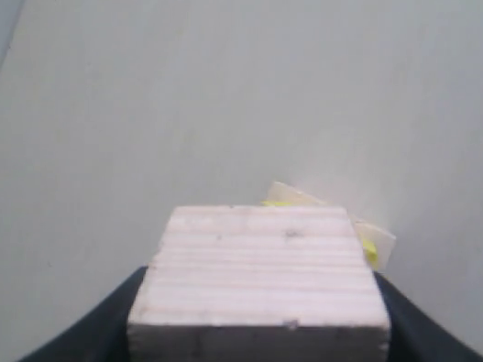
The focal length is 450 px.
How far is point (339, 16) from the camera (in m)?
0.353
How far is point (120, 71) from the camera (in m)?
0.392
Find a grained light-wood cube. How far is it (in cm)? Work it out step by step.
Position in the image: (258, 319)
Edge pixels: (130, 314), (387, 314)
Span in the image = 387 - 130 = 257 px
Real span ≈ 4.7 cm
Distance = focal length × real span / span in the image = 450 × 4.7 / 257 = 8.2 cm
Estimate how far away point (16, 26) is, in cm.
41.8
